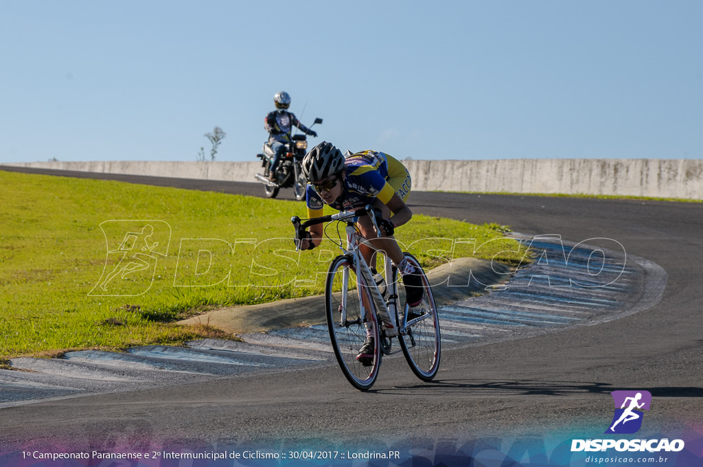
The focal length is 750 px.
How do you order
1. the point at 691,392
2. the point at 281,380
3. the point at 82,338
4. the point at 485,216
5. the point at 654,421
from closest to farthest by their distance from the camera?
the point at 654,421 < the point at 691,392 < the point at 281,380 < the point at 82,338 < the point at 485,216

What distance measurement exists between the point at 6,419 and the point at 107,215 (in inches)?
591

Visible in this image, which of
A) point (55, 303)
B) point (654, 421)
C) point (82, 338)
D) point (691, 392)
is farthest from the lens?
point (55, 303)

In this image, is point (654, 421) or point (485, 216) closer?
point (654, 421)

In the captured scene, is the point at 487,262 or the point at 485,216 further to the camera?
the point at 485,216

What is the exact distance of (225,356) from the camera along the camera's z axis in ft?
24.3

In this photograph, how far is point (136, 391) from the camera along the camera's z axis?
6.03 m

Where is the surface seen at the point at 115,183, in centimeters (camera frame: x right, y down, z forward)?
(-780, -165, 2477)

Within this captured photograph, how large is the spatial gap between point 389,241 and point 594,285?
6.07 metres

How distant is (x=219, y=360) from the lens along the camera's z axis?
285 inches

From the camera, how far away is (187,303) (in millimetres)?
9016

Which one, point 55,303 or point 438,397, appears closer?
point 438,397

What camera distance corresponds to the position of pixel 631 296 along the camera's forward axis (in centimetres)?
1050

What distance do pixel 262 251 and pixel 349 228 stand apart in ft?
22.1

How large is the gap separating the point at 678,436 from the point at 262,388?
127 inches

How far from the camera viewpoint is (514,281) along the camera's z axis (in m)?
11.3

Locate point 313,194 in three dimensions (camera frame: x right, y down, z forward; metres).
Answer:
(-0.32, -0.32, 6.25)

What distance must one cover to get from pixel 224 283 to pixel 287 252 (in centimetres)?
245

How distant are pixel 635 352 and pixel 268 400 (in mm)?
3725

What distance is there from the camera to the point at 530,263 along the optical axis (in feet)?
40.8

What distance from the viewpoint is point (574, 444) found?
405 centimetres

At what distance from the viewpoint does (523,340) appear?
8078 millimetres

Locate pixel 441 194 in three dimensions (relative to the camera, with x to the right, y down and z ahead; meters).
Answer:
(2.93, -1.26, 24.27)
